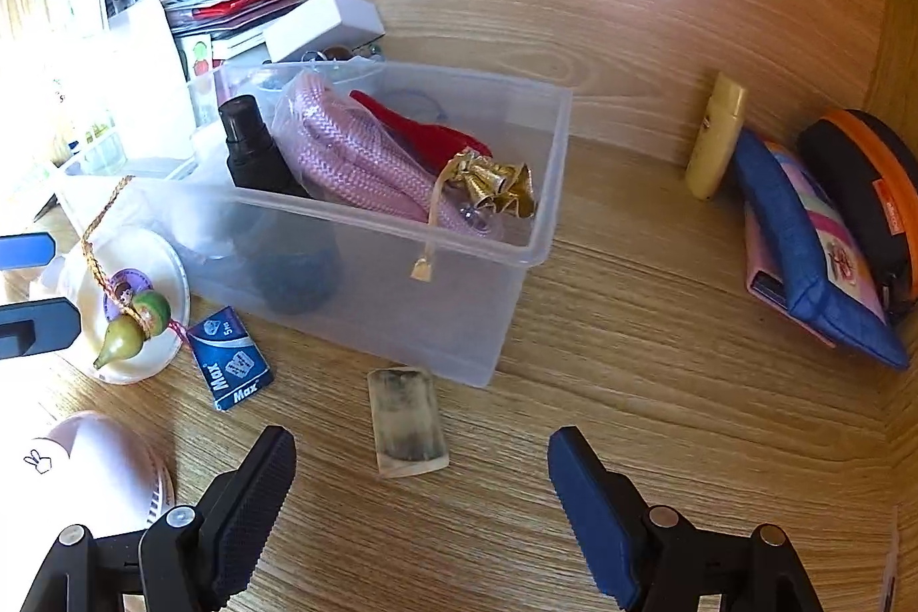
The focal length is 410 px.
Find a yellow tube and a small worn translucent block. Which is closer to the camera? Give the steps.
Yellow tube: at (717, 137), depth ≈ 21.4 cm
Small worn translucent block: at (405, 423), depth ≈ 14.0 cm
Comparison: 14.0 < 21.4
Answer: small worn translucent block
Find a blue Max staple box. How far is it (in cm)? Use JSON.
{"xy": [229, 360], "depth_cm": 16.1}
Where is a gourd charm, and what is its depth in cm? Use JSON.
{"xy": [126, 333], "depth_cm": 13.1}
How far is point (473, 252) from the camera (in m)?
0.10
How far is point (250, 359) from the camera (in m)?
0.16
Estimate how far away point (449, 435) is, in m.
0.15
